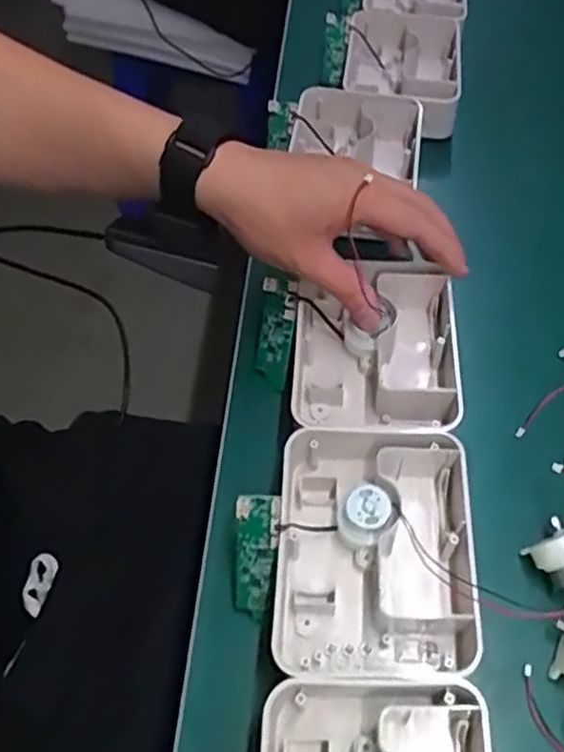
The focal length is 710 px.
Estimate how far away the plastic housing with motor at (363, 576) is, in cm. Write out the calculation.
Opposite edges: (375, 431), (375, 677)
Actual size ≈ 12.9 cm
Size in the image = 677 - 431 = 246 px
Distance from the camera = focal length · actual size / size in the image = 710 · 12.9 / 246 = 37.2 cm
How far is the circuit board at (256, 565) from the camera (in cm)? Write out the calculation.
Opposite edges: (260, 494), (254, 619)
Actual size ≈ 6.4 cm
Size in the image = √((260 - 254)² + (619 - 494)²) = 125 px
Distance from the camera = focal length · actual size / size in the image = 710 · 6.4 / 125 = 36.4 cm
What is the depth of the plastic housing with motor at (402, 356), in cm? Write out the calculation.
Opposite edges: (294, 348), (458, 348)
Actual size ≈ 10.3 cm
Size in the image = 458 - 294 = 164 px
Distance from the camera = focal length · actual size / size in the image = 710 · 10.3 / 164 = 44.6 cm
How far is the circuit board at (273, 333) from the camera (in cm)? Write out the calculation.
Opposite edges: (283, 278), (271, 385)
Actual size ≈ 6.9 cm
Size in the image = √((283 - 271)² + (385 - 278)²) = 108 px
Distance from the camera = focal length · actual size / size in the image = 710 · 6.9 / 108 = 45.4 cm
